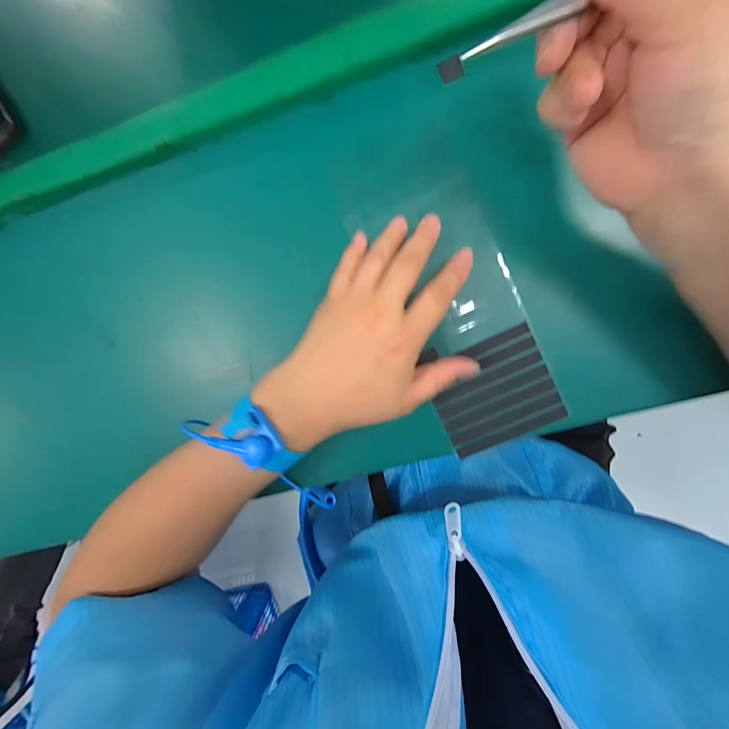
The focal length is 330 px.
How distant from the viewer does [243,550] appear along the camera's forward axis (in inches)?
40.85

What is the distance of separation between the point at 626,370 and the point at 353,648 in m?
0.26

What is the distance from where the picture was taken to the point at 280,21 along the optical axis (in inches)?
51.13

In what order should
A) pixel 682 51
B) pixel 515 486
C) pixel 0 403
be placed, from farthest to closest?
pixel 0 403 > pixel 515 486 > pixel 682 51

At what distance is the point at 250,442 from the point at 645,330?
11.10 inches

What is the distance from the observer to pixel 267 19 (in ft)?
4.20

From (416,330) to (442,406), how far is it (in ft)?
0.28

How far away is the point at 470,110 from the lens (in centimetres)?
23.1

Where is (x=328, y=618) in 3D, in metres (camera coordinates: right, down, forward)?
(-0.022, 0.157, 0.202)

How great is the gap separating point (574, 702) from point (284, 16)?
6.300 ft

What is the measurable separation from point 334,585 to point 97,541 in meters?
0.17

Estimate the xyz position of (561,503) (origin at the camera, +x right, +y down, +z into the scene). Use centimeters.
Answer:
(13.8, 9.7, 22.7)

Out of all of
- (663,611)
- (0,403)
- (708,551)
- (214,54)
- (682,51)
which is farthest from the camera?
(214,54)

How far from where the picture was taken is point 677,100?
0.14 metres

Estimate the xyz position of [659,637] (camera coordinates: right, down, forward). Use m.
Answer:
(0.144, 0.134, 0.159)

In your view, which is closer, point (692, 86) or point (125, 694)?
point (692, 86)

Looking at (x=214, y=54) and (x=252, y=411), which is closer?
(x=252, y=411)

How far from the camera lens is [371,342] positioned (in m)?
0.20

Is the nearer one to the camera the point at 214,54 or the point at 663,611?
the point at 663,611

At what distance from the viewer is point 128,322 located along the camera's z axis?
2.336ft

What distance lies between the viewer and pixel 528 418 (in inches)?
10.38

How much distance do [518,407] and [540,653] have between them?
15.9cm

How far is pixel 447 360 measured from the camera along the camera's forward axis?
231 mm
